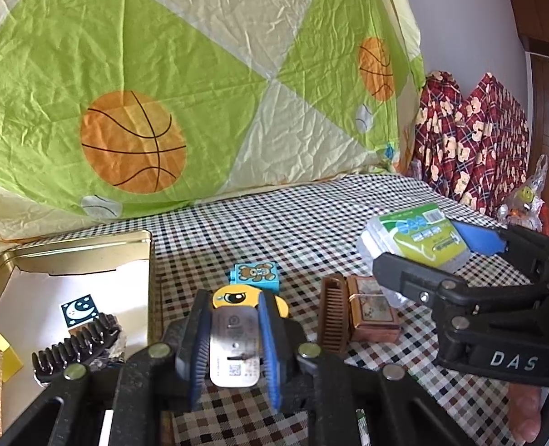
Say which is more distant from the camera: the point at <127, 321> or the point at <136, 202>. Reply in plain English. Out of the point at <127, 321> and the point at <136, 202>, the one further from the camera is the point at <136, 202>.
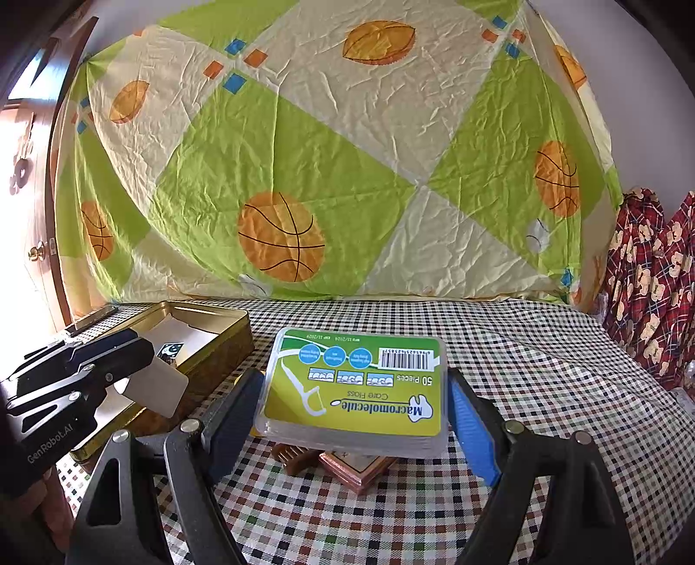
Say which is more distant from the camera: the point at <480, 306> or the point at <487, 415>. Reply in plain English. Out of the point at <480, 306> and the point at <487, 415>, the one further from the camera is the point at <480, 306>.
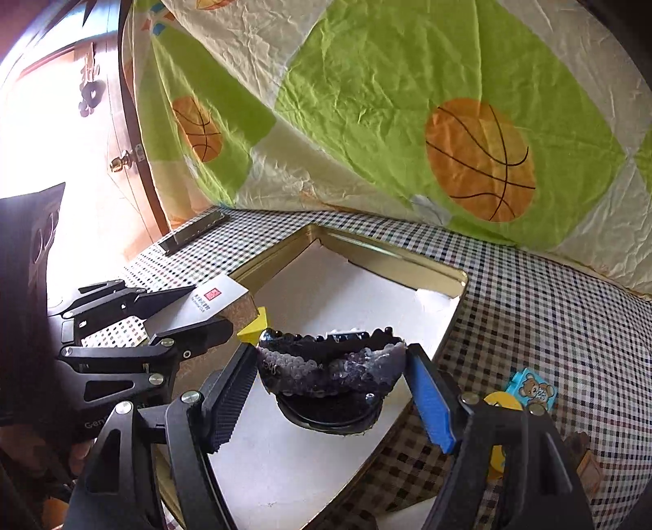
Say which is more distant from the camera: the point at <164, 327> or the point at <227, 245>. Reply in plain English. Out of the point at <164, 327> and the point at <227, 245>, the one further from the camera is the point at <227, 245>.
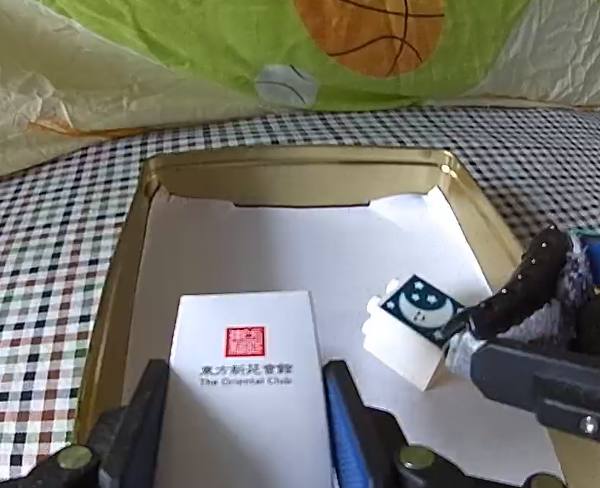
Say which is more distant from the camera: the point at <214, 457> or the point at <51, 117>. Reply in plain English. Out of the point at <214, 457> and the point at <51, 117>, the one further from the camera is the point at <51, 117>.
